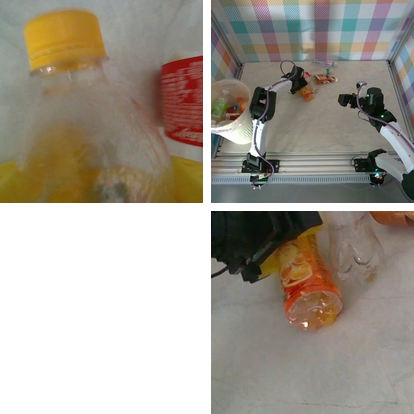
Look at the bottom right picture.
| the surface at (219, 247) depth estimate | 365mm |
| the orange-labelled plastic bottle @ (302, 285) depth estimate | 373mm |
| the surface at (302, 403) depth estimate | 376mm |
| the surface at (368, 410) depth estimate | 334mm |
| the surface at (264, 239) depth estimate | 378mm |
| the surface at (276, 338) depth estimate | 440mm |
